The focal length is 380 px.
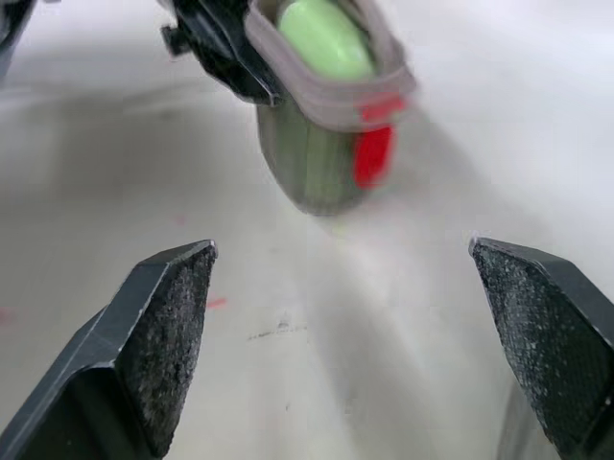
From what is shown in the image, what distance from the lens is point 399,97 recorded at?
0.128m

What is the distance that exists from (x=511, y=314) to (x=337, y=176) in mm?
88

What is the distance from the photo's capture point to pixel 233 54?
0.146 metres

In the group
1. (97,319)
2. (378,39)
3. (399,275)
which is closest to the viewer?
(97,319)

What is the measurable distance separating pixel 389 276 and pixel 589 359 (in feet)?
0.365

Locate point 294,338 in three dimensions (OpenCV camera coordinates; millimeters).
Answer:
(-6, 45, 155)

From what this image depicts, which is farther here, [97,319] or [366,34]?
[366,34]

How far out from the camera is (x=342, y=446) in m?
0.129

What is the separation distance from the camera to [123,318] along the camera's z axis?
0.062 meters

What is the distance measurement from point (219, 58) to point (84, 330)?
0.129 metres

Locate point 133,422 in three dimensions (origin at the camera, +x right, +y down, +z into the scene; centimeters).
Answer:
(-2.8, 3.1, 6.0)

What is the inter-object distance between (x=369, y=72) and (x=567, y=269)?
0.285 feet

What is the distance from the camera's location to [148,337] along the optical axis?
6.3 cm

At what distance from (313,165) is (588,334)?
0.368 feet

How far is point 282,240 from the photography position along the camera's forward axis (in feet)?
0.604

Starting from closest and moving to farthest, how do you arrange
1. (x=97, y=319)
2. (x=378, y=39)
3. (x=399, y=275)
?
1. (x=97, y=319)
2. (x=378, y=39)
3. (x=399, y=275)

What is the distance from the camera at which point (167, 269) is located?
0.239 ft

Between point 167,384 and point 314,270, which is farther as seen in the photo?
point 314,270

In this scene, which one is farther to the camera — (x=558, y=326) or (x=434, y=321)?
(x=434, y=321)

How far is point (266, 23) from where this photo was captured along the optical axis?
13.2cm

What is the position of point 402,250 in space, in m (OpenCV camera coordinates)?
(0.044, 0.009, 0.178)

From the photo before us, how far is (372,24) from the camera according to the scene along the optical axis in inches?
5.15

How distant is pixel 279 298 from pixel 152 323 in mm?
103
